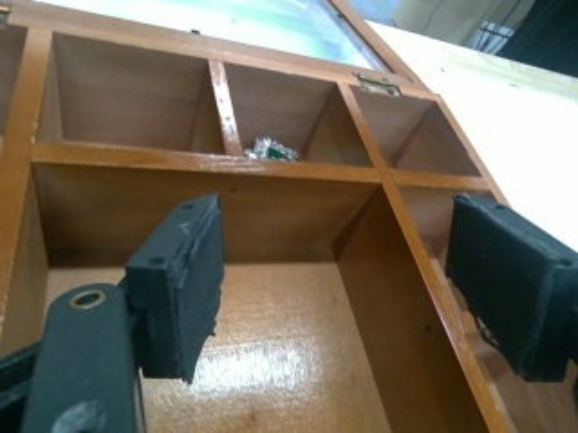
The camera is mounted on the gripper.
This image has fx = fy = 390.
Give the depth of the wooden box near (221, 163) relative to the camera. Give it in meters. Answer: Close to 0.134 m.
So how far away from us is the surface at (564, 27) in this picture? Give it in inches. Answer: Approximately 48.6 in.
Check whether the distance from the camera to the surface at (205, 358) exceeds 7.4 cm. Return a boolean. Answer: true
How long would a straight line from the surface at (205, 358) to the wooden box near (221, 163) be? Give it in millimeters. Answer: Straight line: 71 mm.
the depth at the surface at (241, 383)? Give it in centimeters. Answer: 14.2 cm, roughly.
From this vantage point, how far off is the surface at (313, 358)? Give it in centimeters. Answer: Approximately 15.7 cm.
